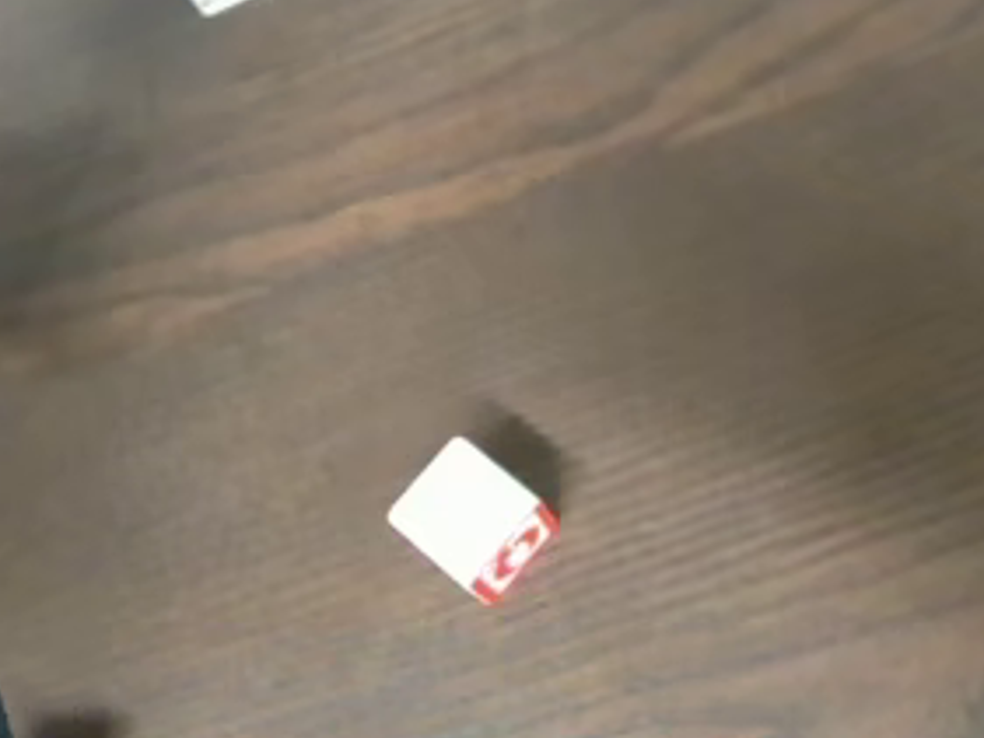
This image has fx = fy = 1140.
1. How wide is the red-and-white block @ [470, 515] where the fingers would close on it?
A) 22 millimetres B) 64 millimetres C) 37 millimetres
C) 37 millimetres
